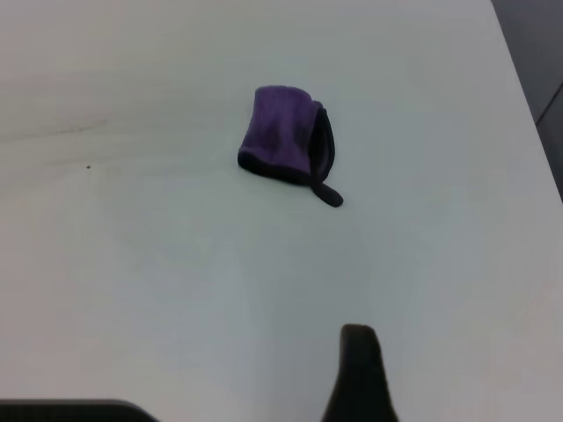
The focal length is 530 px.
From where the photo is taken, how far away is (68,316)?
49.1cm

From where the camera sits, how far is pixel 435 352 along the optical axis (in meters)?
0.485

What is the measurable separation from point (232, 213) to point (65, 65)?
0.975 feet

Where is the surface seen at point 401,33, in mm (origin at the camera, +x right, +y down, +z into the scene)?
(165, -241, 714)

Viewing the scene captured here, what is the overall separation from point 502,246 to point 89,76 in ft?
1.668

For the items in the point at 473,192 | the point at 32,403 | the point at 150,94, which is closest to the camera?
the point at 32,403

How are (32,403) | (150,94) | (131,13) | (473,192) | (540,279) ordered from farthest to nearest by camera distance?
1. (131,13)
2. (150,94)
3. (473,192)
4. (540,279)
5. (32,403)

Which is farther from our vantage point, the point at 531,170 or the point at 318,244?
the point at 531,170

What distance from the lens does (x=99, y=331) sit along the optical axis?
484mm

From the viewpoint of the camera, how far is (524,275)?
0.530m

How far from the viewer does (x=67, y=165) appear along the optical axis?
0.580 m

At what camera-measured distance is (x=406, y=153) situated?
0.607 metres

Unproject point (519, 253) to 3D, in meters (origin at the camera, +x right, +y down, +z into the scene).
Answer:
(0.244, 0.038, 0.543)

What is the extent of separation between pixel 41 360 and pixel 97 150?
233mm

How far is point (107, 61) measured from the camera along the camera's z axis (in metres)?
0.666

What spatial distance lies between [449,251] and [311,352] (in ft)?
0.586

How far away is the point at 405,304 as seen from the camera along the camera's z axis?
50.8 cm

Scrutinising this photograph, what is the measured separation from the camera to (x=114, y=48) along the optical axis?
67.7 cm

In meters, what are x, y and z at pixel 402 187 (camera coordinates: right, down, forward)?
(0.136, -0.030, 0.582)

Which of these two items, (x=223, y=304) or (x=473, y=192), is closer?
(x=223, y=304)

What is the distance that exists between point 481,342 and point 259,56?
1.392 ft

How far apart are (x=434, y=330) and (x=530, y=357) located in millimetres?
86
